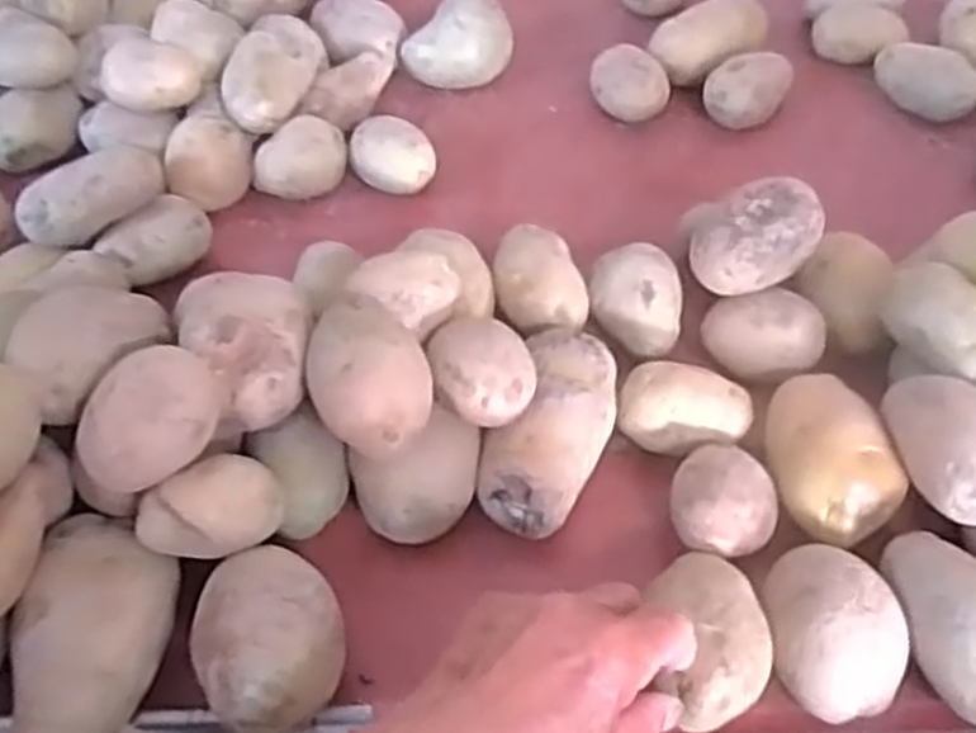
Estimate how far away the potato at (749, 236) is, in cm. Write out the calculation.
Edges: (691, 235), (822, 235)
Physical span ≈ 7.3 cm
Span in pixels = 822 - 691 = 131 px
Focal length ≈ 990 px
Depth = focal length · physical span / span in pixels = 990 · 7.3 / 131 = 55.2 cm
